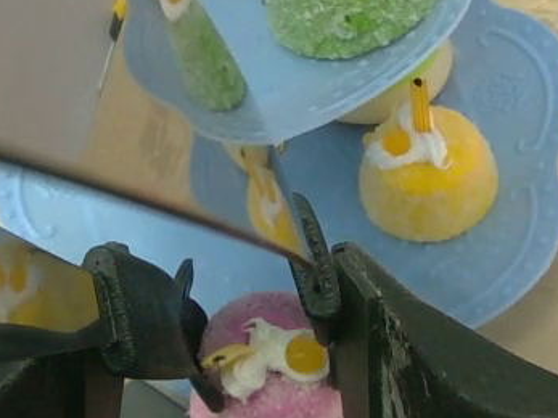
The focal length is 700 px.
I'm curious, is the yellow cake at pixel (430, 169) narrower than 0.1 metres? Answer yes or no.
Answer:
yes
Tell me: right or left, which way does the yellow cake have to move to be centred across the width of the photo?
Answer:
left
